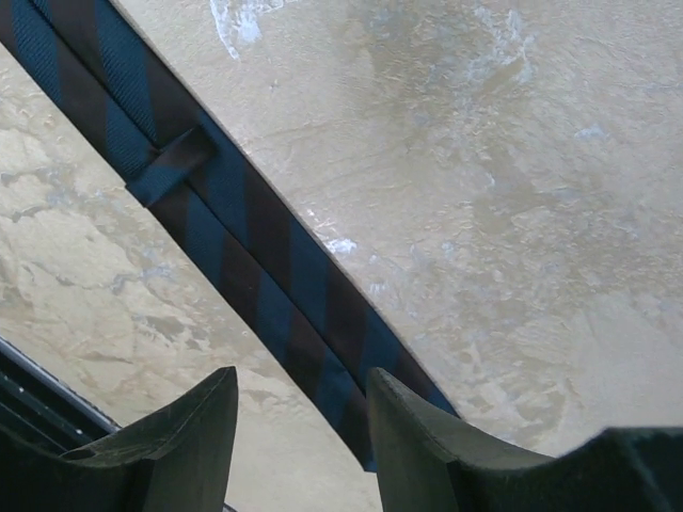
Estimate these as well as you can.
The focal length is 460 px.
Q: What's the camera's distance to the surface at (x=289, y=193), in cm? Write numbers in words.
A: Twenty-two centimetres
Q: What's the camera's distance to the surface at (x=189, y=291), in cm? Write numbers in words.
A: Twenty-five centimetres
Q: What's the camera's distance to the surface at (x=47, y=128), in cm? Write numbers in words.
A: Twenty-one centimetres
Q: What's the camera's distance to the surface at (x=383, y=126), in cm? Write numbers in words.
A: Twenty centimetres
